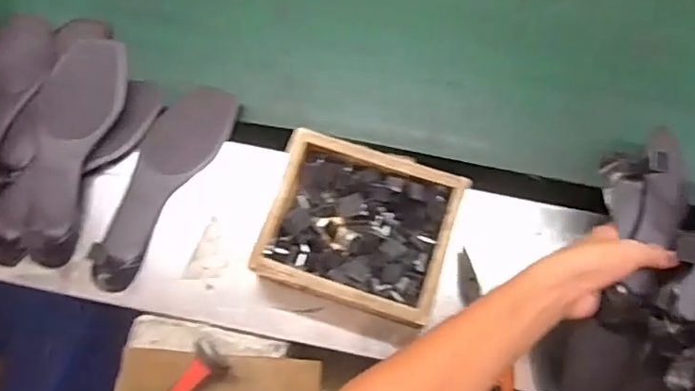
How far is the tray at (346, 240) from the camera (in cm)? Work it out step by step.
Opposite edges: (271, 205), (445, 261)
Real span ≈ 18.2 cm
Span in the image = √((445 − 271)² + (261 − 205)²) = 183 px
Focal length ≈ 580 px
Depth = focal length × real span ÷ span in the image = 580 × 18.2 ÷ 183 = 57.7 cm
